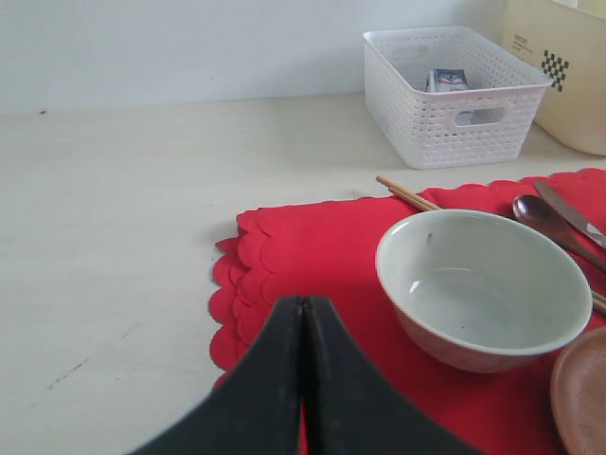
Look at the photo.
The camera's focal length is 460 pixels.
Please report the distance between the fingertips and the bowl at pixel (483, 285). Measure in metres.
0.269 metres.
